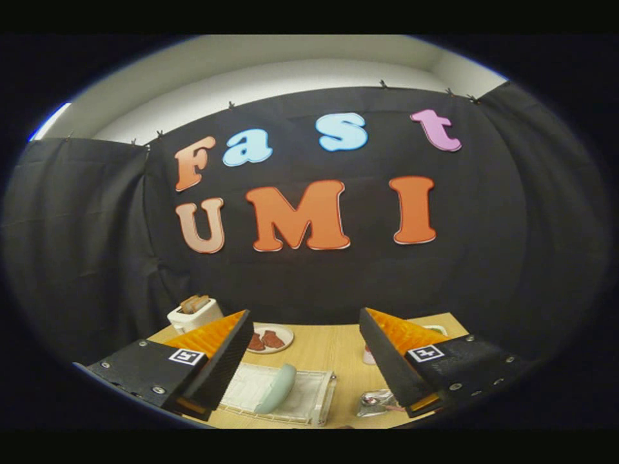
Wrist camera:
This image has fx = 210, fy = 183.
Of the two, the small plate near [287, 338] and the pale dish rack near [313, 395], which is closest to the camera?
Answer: The pale dish rack.
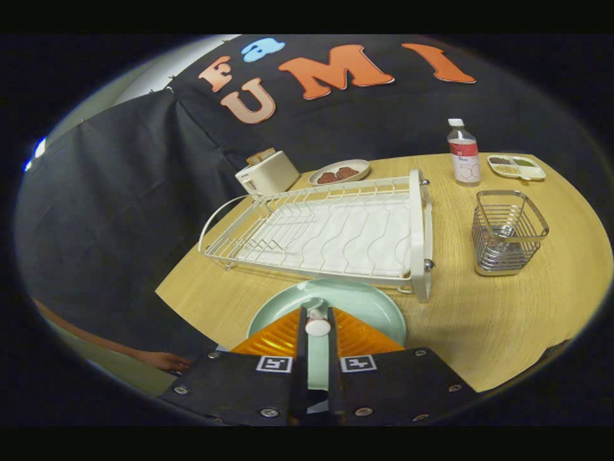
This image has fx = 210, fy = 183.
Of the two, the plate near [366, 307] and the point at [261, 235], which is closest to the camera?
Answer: The plate near [366, 307].
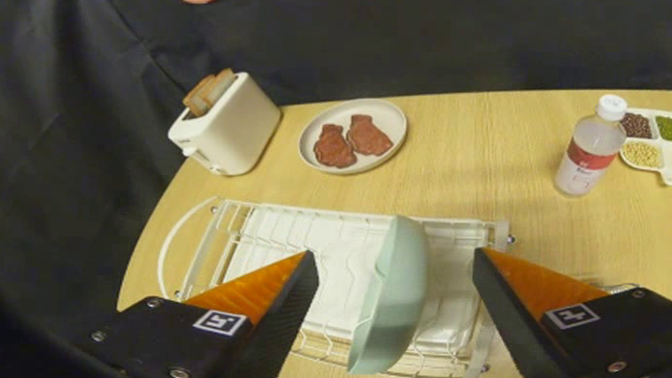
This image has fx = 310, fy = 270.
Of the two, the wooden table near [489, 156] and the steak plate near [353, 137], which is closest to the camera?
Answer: The wooden table.
